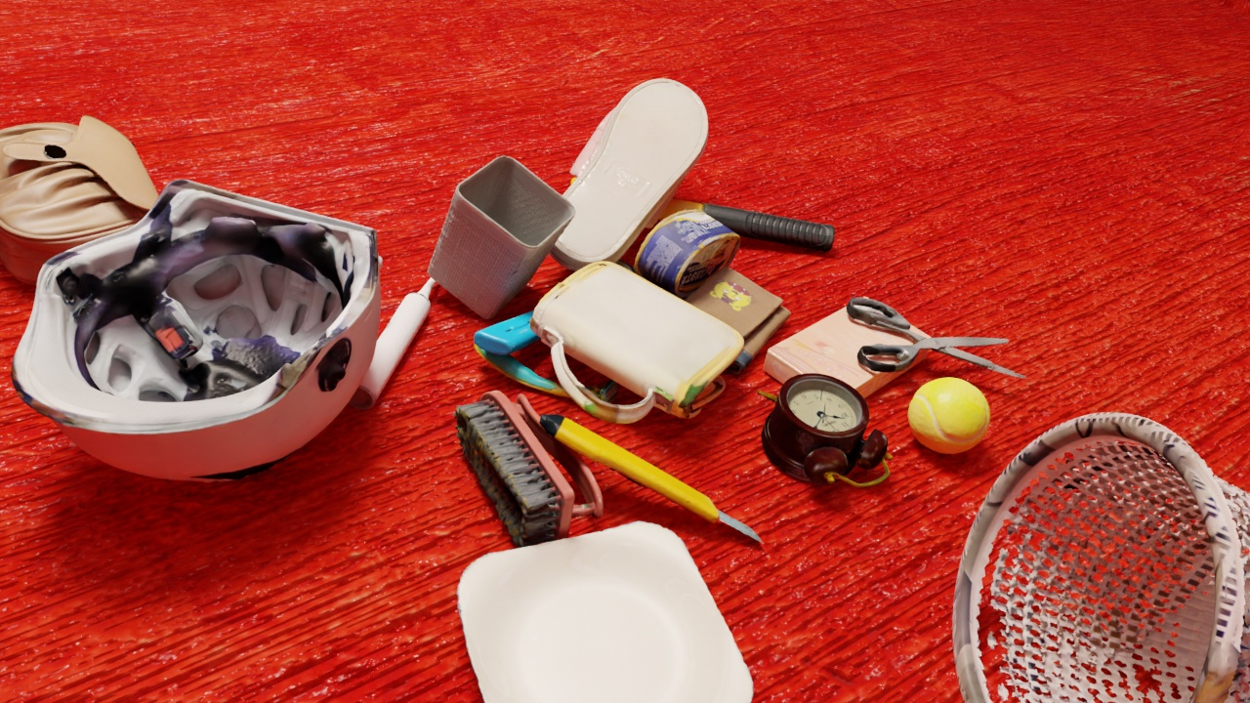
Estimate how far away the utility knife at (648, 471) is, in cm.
67.3
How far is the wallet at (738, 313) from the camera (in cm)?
86.4
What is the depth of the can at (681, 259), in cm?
89.0
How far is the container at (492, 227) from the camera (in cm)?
83.8
